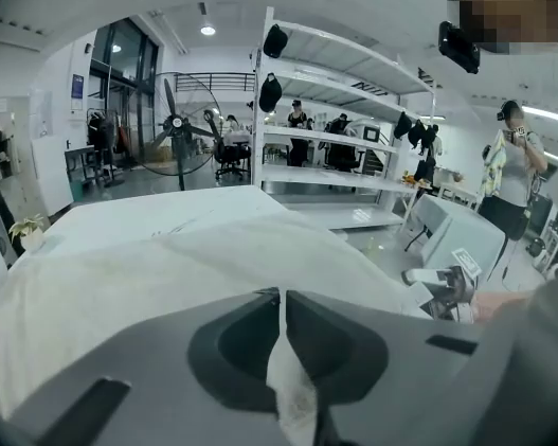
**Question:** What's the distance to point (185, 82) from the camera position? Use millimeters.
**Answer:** 843 mm.

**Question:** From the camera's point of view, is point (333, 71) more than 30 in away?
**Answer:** Yes.

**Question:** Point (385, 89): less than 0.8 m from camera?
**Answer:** No.

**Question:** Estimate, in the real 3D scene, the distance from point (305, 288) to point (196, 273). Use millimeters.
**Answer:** 152 mm.

